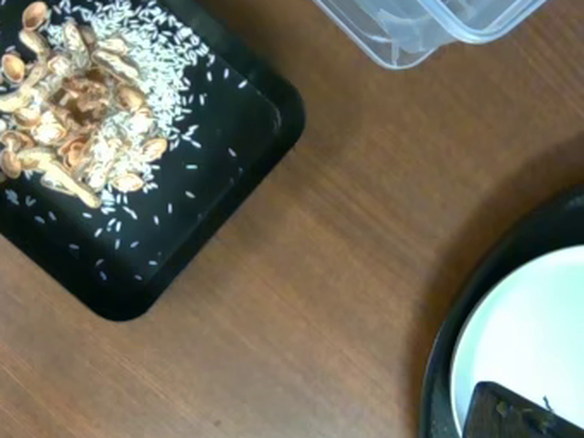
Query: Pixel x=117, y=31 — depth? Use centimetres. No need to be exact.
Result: I'd say 36 centimetres.
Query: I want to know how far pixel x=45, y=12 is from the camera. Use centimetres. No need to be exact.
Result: It's about 35 centimetres away.
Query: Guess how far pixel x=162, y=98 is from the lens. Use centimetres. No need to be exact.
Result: The camera is 36 centimetres from pixel x=162, y=98.
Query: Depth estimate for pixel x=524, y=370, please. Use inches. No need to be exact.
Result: Estimated at 17 inches.
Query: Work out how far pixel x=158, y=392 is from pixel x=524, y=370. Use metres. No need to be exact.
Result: roughly 0.26 metres
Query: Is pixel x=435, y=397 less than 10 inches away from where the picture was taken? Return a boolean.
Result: False
